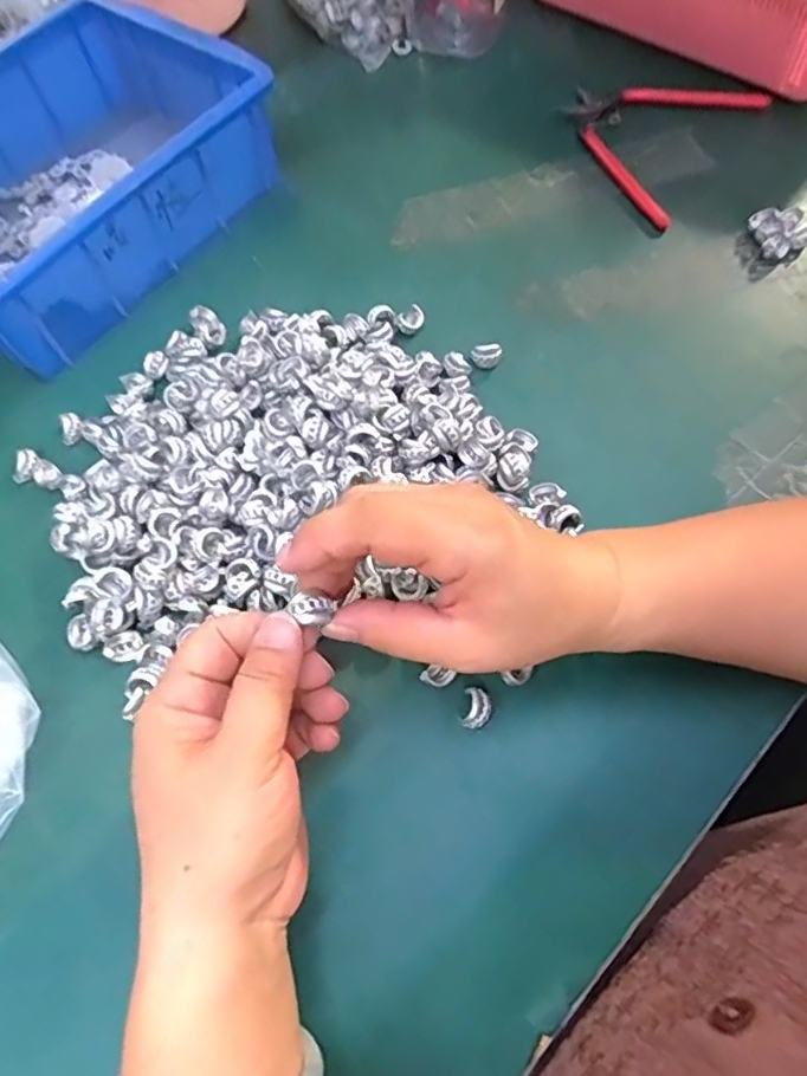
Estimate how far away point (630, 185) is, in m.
0.464
